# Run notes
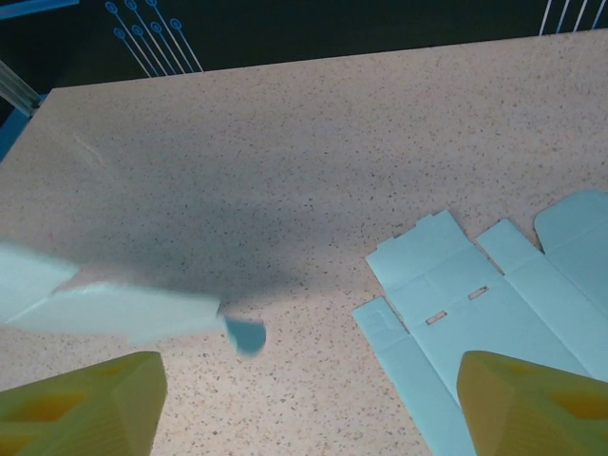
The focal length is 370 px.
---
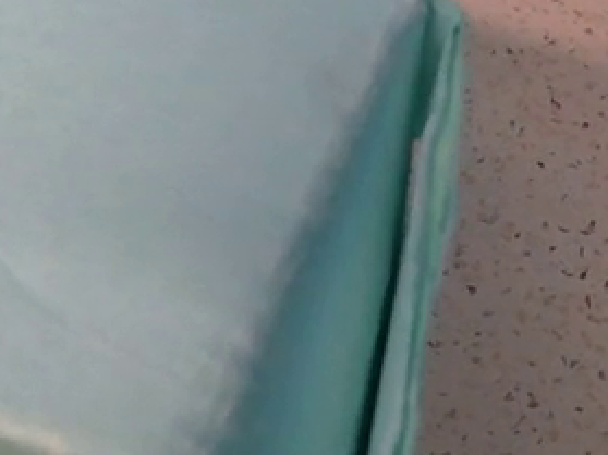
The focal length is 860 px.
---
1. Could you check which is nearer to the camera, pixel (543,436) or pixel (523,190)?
Pixel (543,436)
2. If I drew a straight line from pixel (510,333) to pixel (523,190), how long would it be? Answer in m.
0.043 m
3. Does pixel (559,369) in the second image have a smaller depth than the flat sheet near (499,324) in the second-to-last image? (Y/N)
Y
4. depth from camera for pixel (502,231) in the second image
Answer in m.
0.227 m
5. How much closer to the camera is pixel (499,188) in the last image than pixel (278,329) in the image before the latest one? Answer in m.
0.142 m
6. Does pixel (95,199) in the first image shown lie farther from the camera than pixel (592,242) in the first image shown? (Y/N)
Y
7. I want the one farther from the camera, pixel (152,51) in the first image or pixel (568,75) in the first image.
Pixel (152,51) in the first image
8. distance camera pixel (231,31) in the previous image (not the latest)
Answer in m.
0.554 m
